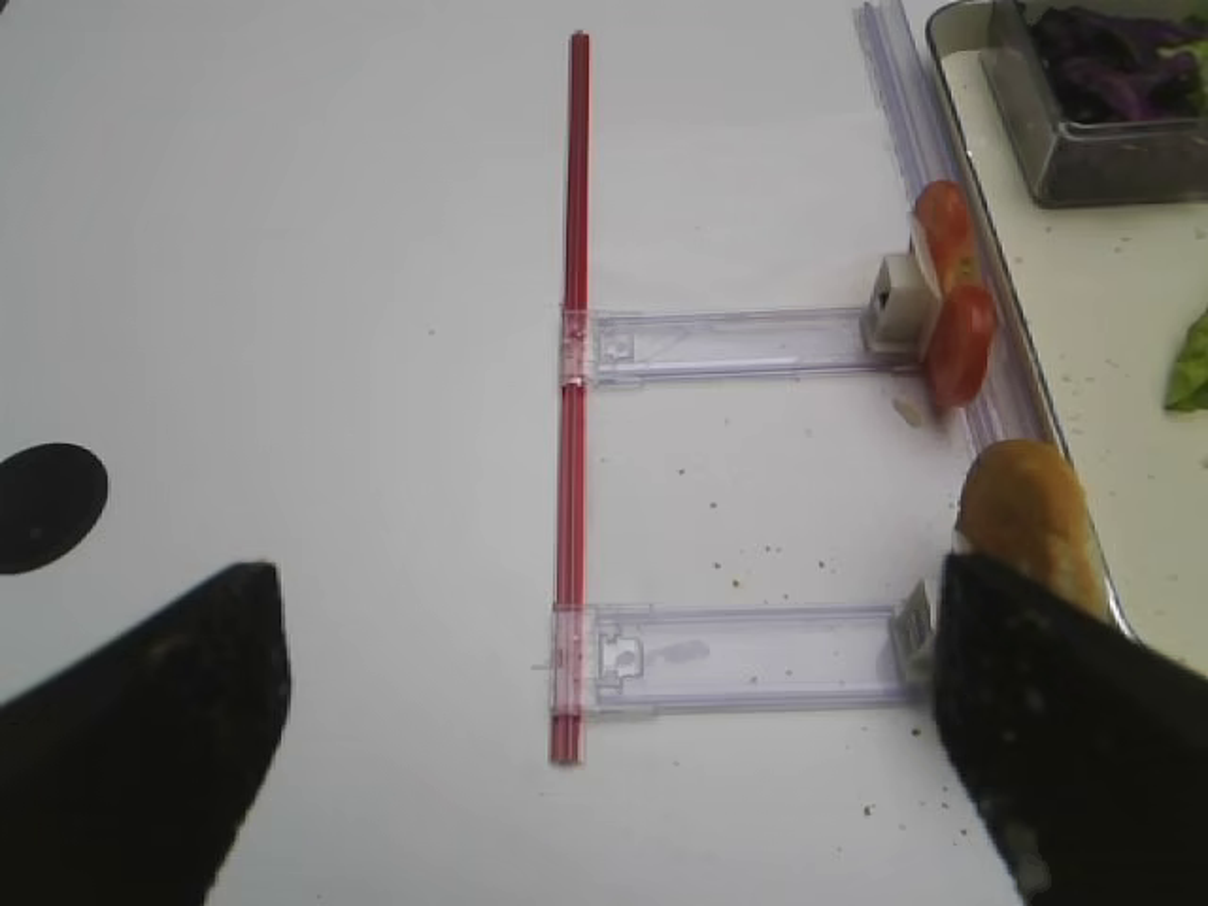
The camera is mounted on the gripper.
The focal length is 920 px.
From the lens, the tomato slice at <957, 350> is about 34.4 centimetres away.
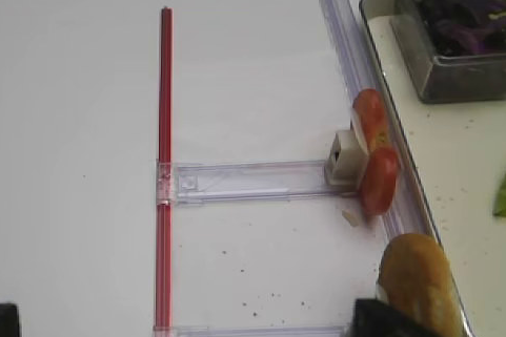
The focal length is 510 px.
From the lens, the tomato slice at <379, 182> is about 34.2 centimetres away.
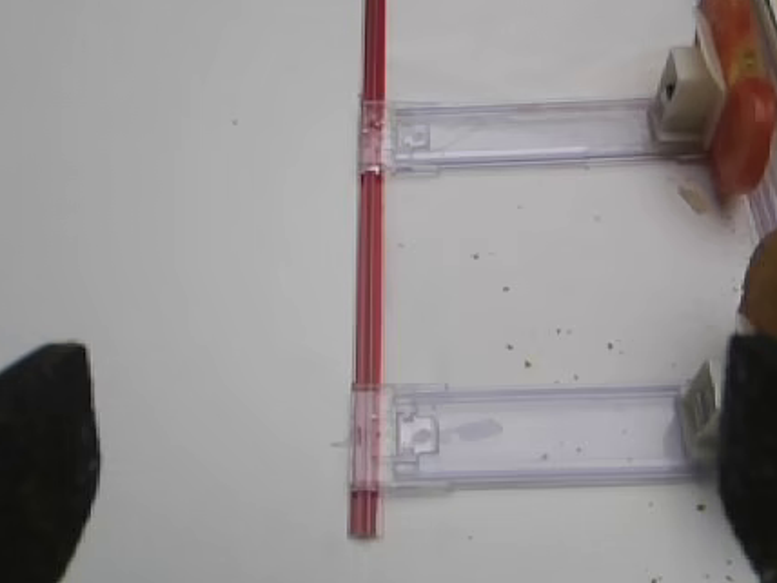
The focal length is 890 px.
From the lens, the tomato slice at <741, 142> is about 34.4 centimetres away.
